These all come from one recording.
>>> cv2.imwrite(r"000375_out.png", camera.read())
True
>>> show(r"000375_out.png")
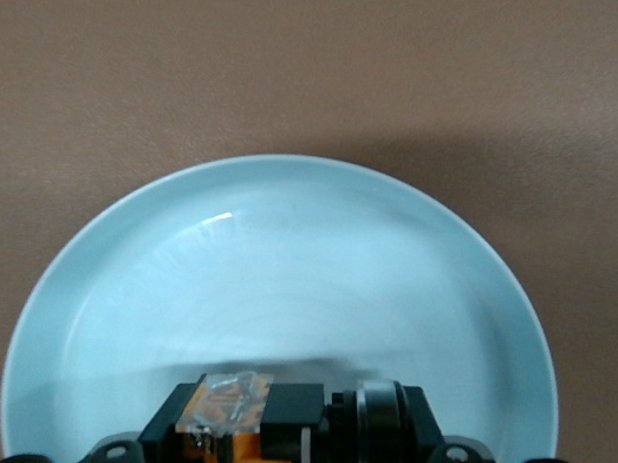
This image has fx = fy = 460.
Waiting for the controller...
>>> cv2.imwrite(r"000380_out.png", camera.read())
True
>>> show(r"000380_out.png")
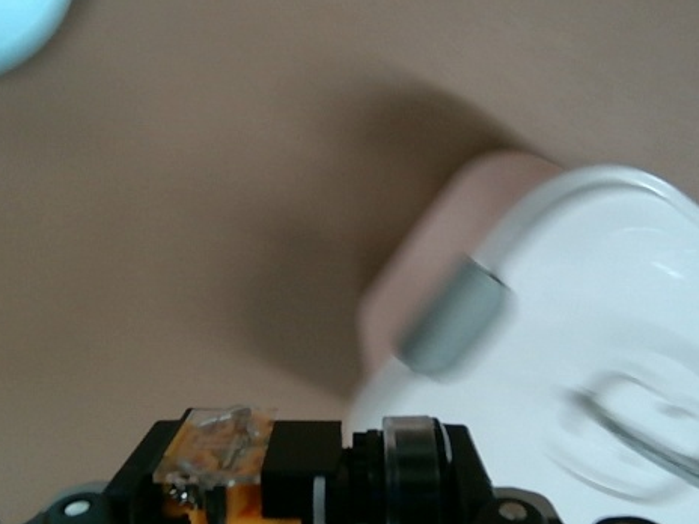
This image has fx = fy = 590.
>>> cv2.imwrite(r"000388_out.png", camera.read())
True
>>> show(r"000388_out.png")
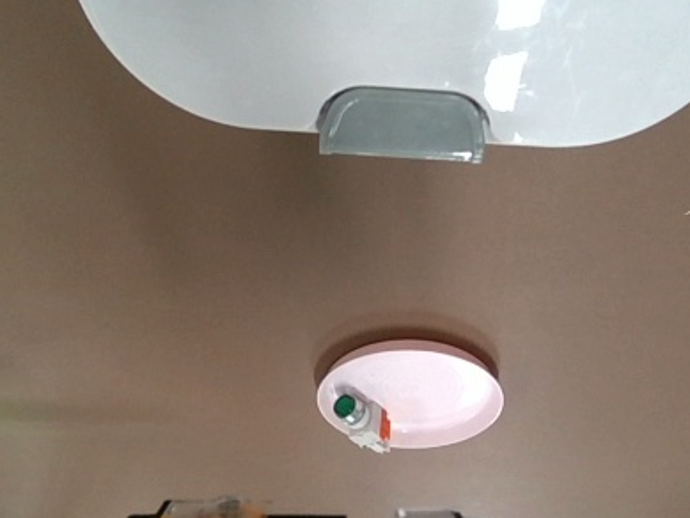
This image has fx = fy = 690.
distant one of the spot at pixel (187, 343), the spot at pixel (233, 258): the spot at pixel (187, 343)
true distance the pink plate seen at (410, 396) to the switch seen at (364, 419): 5.2 centimetres
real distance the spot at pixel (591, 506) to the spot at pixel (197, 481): 51.4 centimetres
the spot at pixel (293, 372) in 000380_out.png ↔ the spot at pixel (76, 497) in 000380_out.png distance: 37.8 centimetres
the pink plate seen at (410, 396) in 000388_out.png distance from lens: 68.2 centimetres
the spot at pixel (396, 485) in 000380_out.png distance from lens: 12.5 centimetres
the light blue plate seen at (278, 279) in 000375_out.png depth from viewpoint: 15.2 centimetres
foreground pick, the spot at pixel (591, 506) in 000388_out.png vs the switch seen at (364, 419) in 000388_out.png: the switch seen at (364, 419) in 000388_out.png
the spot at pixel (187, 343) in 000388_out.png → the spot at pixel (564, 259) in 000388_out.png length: 34.8 centimetres
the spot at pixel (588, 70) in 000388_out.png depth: 24.5 centimetres
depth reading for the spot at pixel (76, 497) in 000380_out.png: 11.4 centimetres
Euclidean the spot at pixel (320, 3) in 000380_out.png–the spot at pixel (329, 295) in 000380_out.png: 21.4 centimetres
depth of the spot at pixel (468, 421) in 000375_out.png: 15.5 centimetres
